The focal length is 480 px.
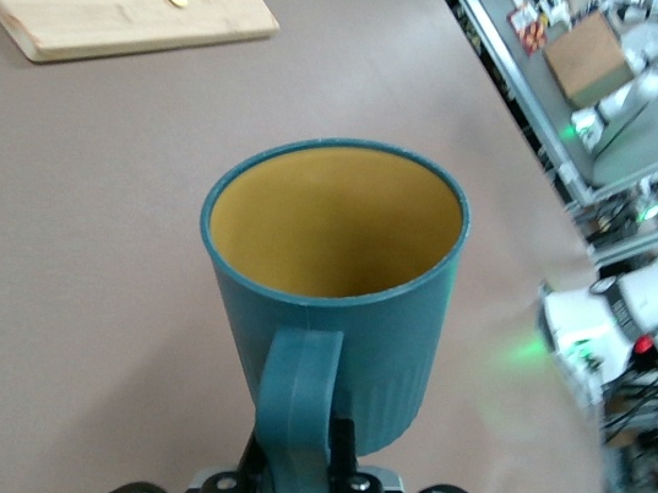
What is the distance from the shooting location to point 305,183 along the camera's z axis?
0.573 feet

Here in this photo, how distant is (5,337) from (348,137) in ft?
1.529

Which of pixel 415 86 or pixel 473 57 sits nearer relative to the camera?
pixel 415 86

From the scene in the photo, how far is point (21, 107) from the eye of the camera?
0.328m

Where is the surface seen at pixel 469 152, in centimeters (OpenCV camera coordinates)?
(30.6, -20.3, 103.7)

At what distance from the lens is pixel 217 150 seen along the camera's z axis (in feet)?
1.485

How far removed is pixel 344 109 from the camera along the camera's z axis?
684mm

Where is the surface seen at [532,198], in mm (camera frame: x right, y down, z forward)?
(549, -130, 1279)

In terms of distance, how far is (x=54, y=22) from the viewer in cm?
36.2

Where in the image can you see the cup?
(337, 293)

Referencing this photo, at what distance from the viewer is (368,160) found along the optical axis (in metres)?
0.173

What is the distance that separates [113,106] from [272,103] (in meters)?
0.207

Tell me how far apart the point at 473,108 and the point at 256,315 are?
120.0 cm

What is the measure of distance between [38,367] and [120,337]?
52 mm

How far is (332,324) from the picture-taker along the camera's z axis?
0.395 feet

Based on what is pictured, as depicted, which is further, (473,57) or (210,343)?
(473,57)

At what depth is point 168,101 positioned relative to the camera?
433mm

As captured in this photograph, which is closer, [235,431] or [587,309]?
[235,431]
